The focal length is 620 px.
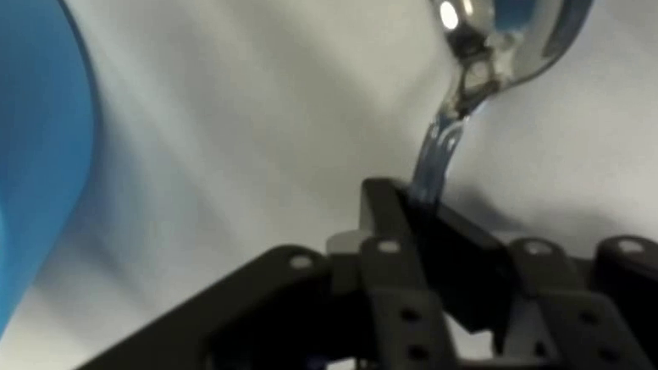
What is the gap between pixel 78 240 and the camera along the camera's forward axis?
0.230 meters

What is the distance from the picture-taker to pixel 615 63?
13.6 cm

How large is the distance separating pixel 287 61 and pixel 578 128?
0.074 m

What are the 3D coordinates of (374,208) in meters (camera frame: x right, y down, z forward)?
(0.011, 0.006, 0.151)

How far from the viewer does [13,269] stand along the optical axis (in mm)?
149

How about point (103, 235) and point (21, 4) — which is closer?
point (21, 4)

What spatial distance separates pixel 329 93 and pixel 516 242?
6.2 cm

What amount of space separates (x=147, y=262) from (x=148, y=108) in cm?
5.9

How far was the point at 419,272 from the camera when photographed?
0.120 meters

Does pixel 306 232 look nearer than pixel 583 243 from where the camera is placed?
No

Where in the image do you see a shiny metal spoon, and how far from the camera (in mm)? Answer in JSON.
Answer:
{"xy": [563, 18], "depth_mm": 128}

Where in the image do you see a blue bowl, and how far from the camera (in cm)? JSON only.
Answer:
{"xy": [35, 77], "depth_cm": 15.5}

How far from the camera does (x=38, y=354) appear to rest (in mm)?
271

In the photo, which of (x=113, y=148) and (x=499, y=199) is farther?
(x=113, y=148)

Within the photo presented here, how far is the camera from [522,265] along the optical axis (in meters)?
0.121

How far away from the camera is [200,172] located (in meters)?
0.193

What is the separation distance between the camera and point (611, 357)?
0.302 feet

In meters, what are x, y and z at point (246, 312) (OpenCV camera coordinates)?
(-0.014, 0.021, 0.104)
